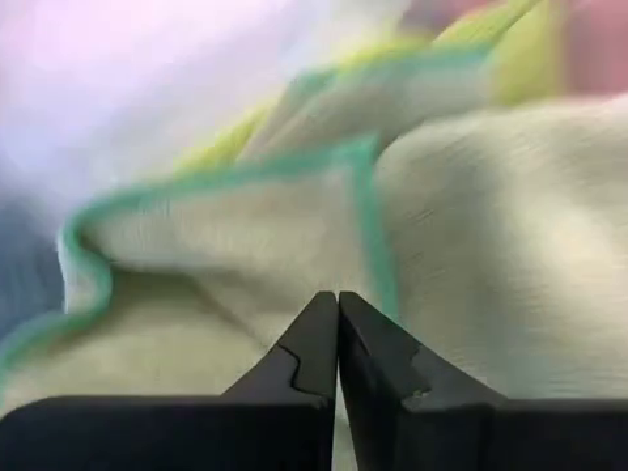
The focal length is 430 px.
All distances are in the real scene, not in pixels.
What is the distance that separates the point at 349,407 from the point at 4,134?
23.4cm

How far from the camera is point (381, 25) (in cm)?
24.3

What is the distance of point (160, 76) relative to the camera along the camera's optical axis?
0.756 ft

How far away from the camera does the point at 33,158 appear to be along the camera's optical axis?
22.4 centimetres

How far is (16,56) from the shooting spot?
214 mm

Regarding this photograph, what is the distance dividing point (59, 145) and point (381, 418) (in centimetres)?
23.0

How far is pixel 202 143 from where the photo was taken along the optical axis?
0.240 m

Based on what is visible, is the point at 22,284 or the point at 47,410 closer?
the point at 47,410

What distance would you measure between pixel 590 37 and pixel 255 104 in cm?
21.3

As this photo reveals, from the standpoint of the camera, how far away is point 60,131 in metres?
0.224

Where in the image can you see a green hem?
(374, 236)

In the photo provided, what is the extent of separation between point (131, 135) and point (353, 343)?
201 mm

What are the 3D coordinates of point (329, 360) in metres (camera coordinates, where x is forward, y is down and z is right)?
(0.069, 0.020, 0.002)

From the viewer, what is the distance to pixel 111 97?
0.227 meters

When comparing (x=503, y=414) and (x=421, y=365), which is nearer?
(x=503, y=414)

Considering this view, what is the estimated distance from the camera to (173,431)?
33 millimetres

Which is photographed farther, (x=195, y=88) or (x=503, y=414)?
(x=195, y=88)

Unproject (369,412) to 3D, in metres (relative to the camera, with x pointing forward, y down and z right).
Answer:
(0.075, 0.031, 0.010)
